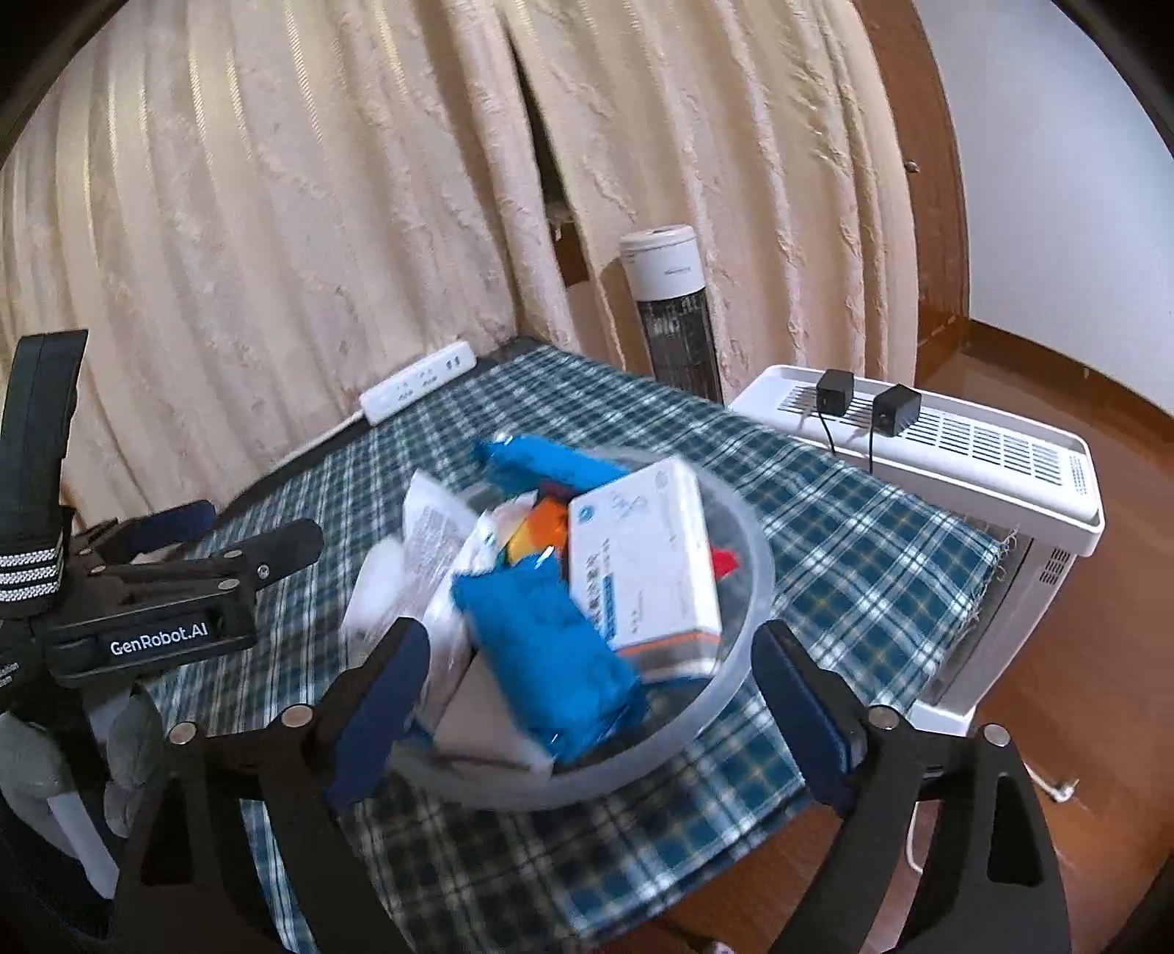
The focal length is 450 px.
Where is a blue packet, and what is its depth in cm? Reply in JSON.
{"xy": [543, 646], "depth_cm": 16.3}
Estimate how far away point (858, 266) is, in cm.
78.4
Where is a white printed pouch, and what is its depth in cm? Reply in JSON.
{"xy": [434, 535], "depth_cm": 21.7}
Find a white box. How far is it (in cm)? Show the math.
Location: (642, 557)
Opposite edges: (568, 581), (714, 564)
Apparent span = √((714 − 568)² + (581 − 564)²) = 147 px
Physical span ≈ 6.7 cm
Depth = focal length × physical span / apparent span = 450 × 6.7 / 147 = 20.5 cm
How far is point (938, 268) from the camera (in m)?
1.325
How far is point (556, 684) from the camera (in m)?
0.150
